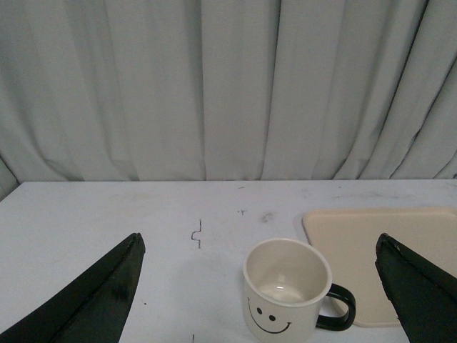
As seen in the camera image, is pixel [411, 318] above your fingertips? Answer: no
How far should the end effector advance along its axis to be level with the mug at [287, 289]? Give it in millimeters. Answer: ~179 mm
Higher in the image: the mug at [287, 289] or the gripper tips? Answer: the gripper tips
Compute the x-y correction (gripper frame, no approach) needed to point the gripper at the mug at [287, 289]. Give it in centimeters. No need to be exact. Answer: right by 7 cm, down by 26 cm
